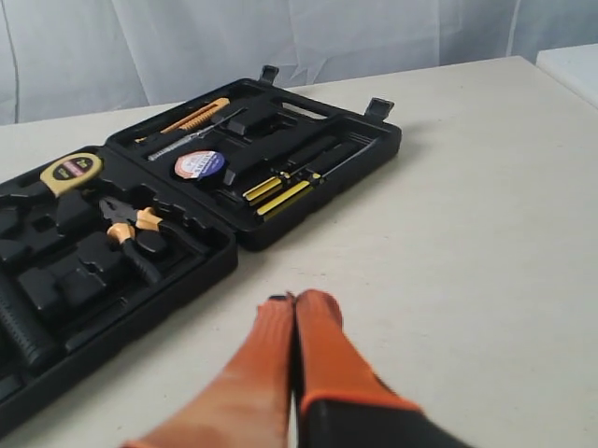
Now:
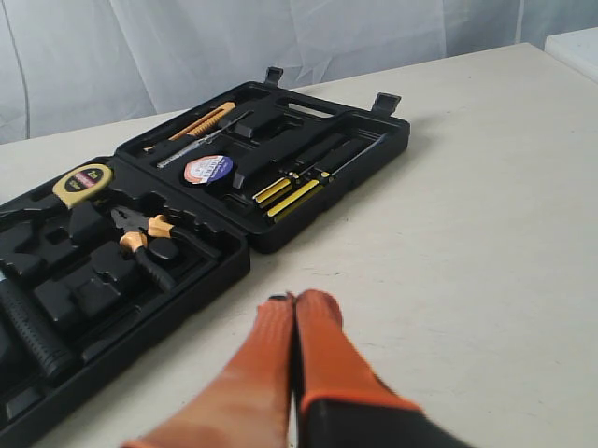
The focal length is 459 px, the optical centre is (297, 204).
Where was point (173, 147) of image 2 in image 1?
[165, 140]
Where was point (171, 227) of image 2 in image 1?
[160, 220]
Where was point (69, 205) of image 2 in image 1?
[57, 193]
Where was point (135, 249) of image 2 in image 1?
[122, 241]
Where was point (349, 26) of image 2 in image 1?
[346, 29]
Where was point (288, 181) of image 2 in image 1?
[279, 180]
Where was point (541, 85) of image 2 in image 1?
[531, 98]
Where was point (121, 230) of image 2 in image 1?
[109, 220]
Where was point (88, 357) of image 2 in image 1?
[71, 347]
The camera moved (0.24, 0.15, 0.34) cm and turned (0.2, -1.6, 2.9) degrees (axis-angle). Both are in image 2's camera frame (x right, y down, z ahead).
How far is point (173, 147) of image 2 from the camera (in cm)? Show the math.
Match in image 1: (165, 140)
Lens distortion: small
With the camera's turn undone = (165, 140) rotated by (-0.2, 1.6, -2.9) degrees = (176, 148)
Parallax in x = 176 - 173 = 3 px, too small to triangulate
Depth by eye: about 52.2 cm
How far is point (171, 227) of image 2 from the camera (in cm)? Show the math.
Match in image 1: (160, 220)
Lens distortion: small
With the camera's turn undone = (160, 220) rotated by (-0.2, 1.6, -2.9) degrees = (175, 228)
Parallax in x = 175 - 171 = 4 px, too small to triangulate
Depth by eye: about 40.2 cm
